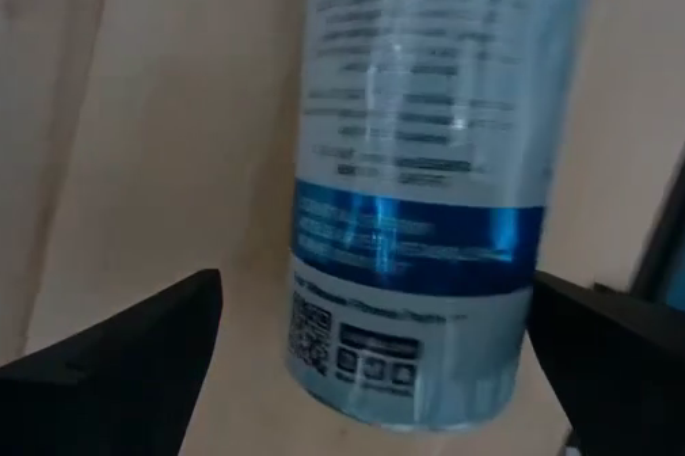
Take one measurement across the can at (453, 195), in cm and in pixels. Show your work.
Actual span ≈ 4.8 cm
Edge pixels: (296, 185), (544, 202)
Apparent span = √((544 − 296)² + (202 − 185)²) = 249 px
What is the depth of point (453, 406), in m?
0.083
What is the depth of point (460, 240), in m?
0.077
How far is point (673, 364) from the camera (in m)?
0.065
